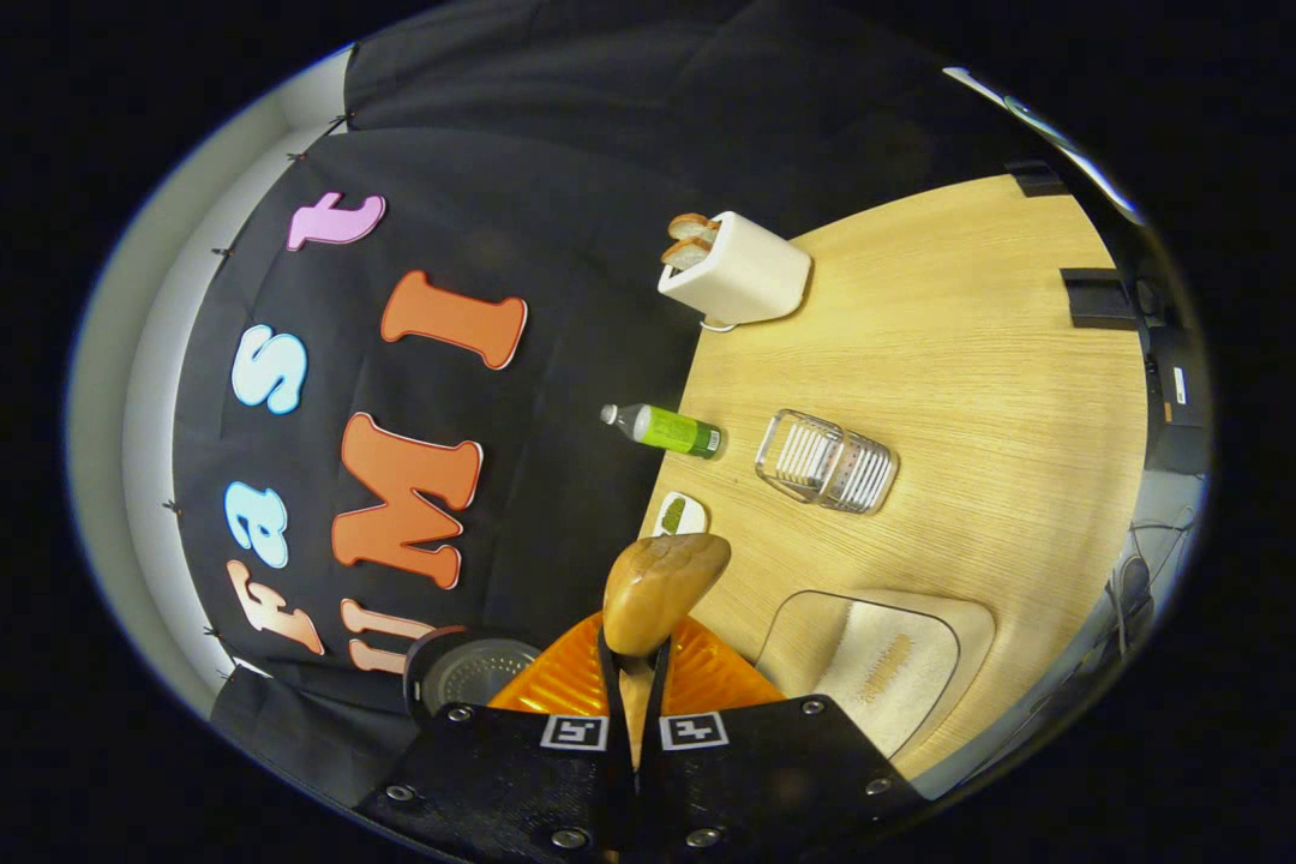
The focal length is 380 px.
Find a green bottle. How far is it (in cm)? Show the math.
Location: (655, 427)
Opposite edges: (602, 411), (720, 445)
Apparent size = √((720 - 602)² + (445 - 411)²) = 123 px
Physical size ≈ 19.9 cm
Distance from the camera = focal length × physical size / apparent size = 380 × 19.9 / 123 = 61.5 cm
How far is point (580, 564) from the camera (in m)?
0.828
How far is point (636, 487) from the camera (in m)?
0.854
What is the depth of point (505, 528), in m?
0.764
